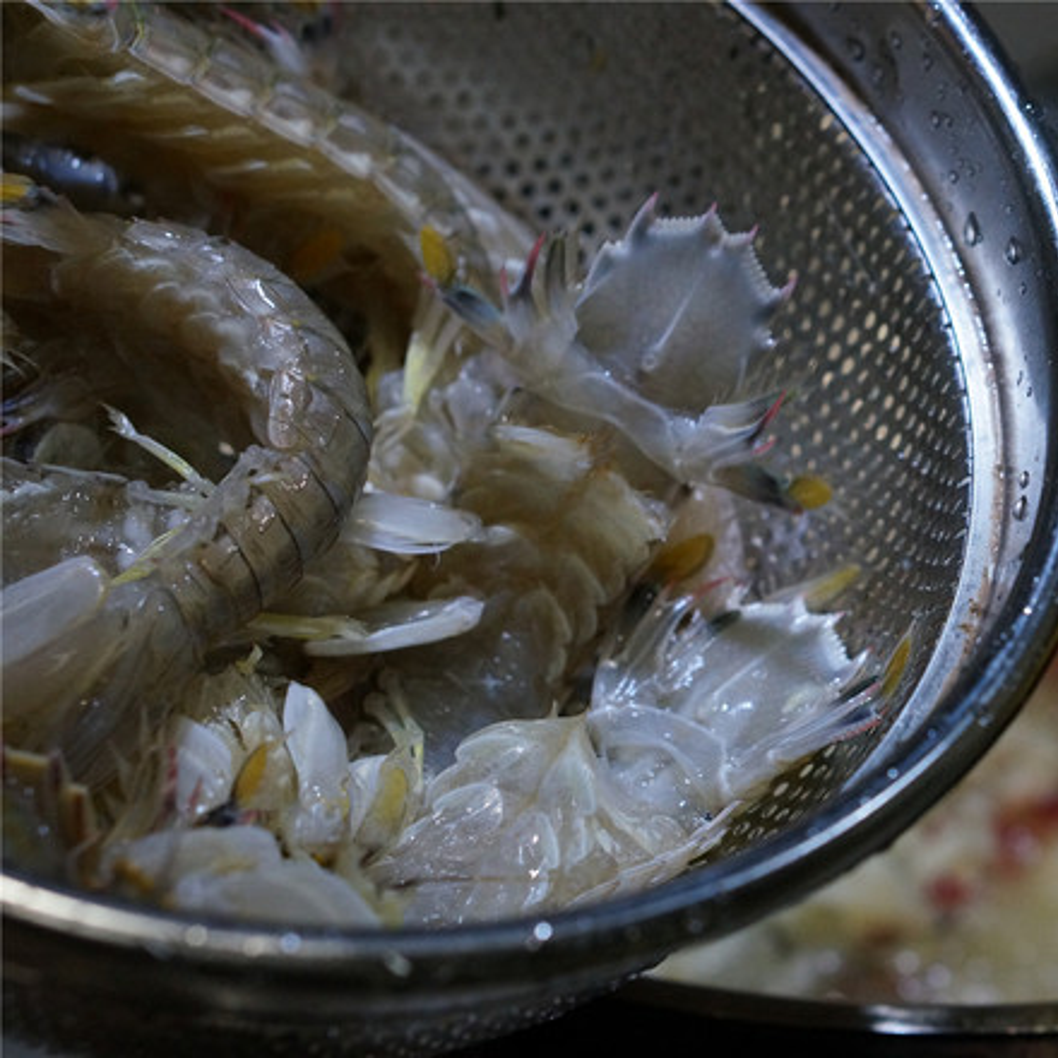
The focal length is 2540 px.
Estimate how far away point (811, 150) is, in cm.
44.2
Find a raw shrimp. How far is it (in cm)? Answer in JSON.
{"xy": [631, 761], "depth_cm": 38.5}
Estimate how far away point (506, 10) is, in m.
0.47
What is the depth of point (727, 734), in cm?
38.7
